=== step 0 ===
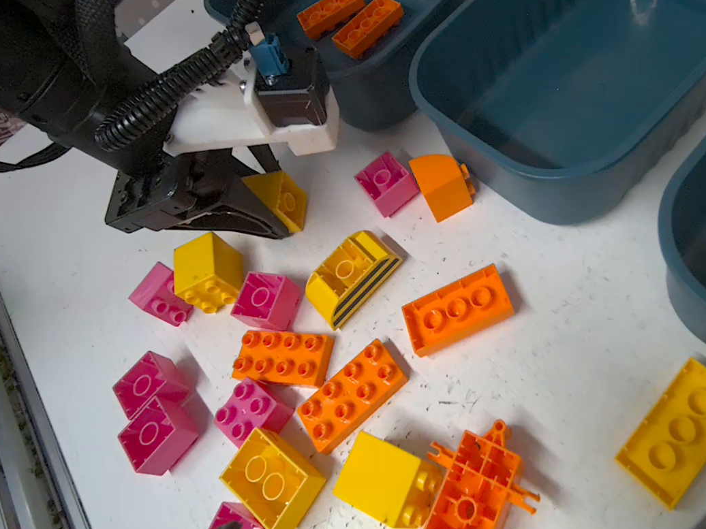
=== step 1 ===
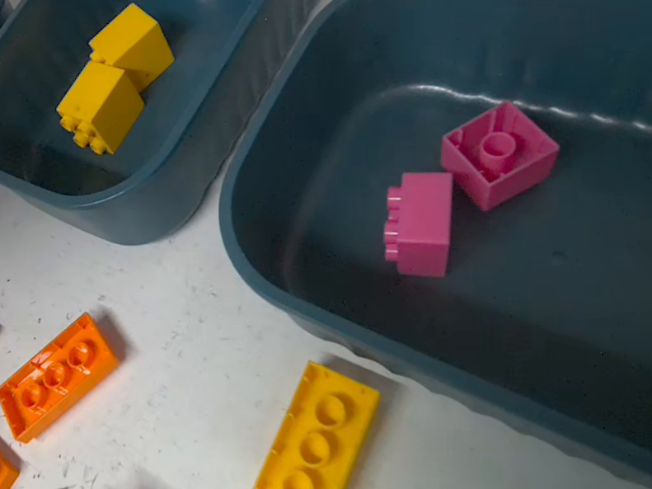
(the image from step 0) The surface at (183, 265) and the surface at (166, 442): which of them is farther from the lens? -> The surface at (183, 265)
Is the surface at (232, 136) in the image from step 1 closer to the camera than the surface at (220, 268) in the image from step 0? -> Yep
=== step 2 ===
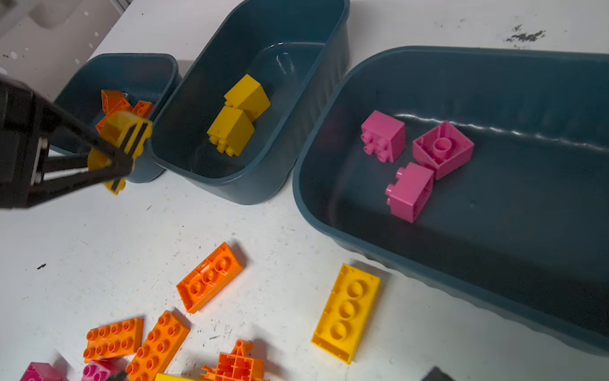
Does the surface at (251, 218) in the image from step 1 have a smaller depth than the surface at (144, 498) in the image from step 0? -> Yep
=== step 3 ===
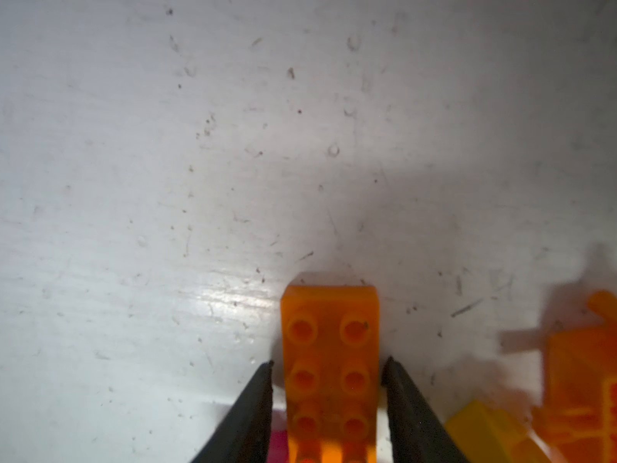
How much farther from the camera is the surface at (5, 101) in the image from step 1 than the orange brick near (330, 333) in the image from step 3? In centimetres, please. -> 23.5 centimeters
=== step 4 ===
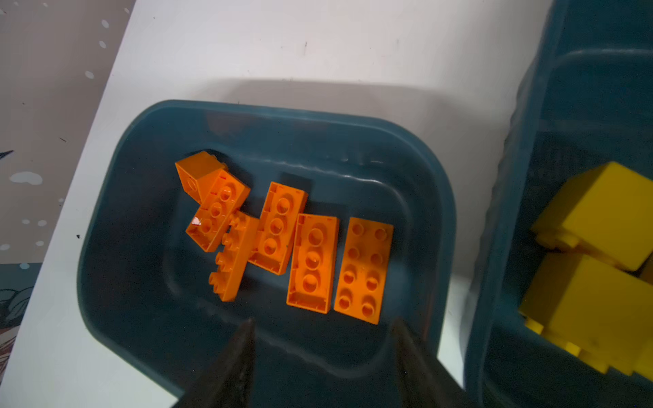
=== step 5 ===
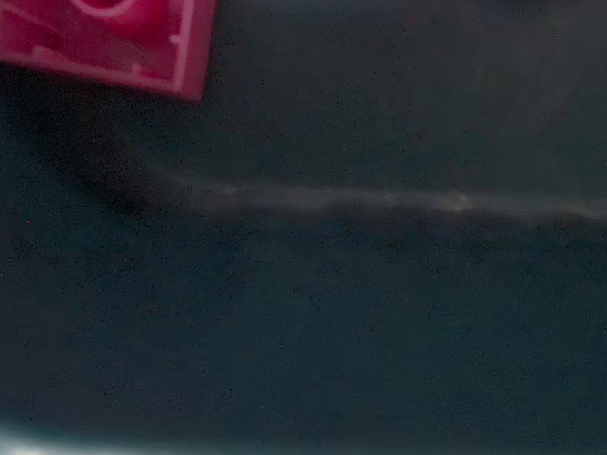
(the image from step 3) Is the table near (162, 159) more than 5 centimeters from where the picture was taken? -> Yep
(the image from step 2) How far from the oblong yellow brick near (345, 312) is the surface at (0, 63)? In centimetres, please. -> 79.5 centimeters
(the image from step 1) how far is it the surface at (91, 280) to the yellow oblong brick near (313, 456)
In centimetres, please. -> 15.4 centimeters
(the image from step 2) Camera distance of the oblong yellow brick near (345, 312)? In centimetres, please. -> 23.1 centimeters
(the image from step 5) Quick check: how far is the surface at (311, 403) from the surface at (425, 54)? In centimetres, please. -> 7.5 centimeters
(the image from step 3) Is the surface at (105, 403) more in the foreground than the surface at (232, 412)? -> Nope
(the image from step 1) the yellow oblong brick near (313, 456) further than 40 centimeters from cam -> Nope
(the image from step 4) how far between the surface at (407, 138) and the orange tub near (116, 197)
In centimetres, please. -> 22.2 centimeters
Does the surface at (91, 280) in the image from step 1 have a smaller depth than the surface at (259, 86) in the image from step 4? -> Nope
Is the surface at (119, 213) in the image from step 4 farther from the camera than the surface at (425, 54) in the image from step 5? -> Yep
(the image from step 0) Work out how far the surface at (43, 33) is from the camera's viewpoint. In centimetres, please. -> 25.7 centimeters
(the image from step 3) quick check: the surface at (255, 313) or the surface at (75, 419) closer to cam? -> The surface at (255, 313)
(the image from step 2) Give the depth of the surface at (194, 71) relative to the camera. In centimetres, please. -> 36.1 centimeters
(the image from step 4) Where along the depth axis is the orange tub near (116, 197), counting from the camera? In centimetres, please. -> 18.5 centimeters
